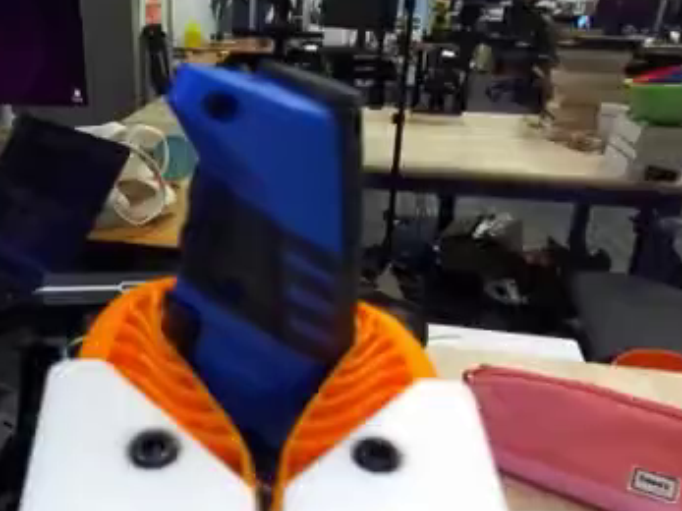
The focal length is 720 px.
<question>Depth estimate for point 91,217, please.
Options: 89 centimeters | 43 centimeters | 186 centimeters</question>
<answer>89 centimeters</answer>
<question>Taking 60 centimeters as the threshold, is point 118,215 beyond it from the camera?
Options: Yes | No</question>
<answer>Yes</answer>
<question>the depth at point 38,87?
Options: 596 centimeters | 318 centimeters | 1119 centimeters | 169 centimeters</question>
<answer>169 centimeters</answer>
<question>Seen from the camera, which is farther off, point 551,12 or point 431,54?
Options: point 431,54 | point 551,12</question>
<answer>point 551,12</answer>
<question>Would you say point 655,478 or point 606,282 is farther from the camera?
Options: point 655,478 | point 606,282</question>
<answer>point 606,282</answer>
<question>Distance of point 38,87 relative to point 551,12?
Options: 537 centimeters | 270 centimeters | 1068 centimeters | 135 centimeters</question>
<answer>537 centimeters</answer>
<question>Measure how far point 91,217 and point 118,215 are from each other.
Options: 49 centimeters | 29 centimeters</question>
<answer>49 centimeters</answer>
